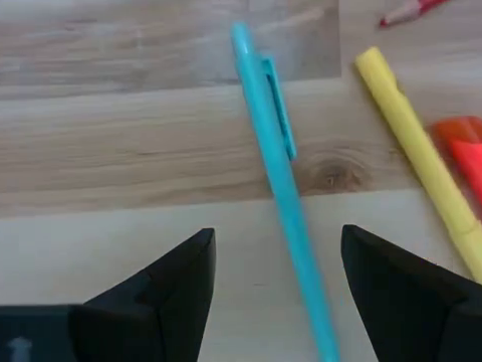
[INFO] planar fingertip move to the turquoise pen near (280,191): 0.00 metres to the right, then 0.01 metres up
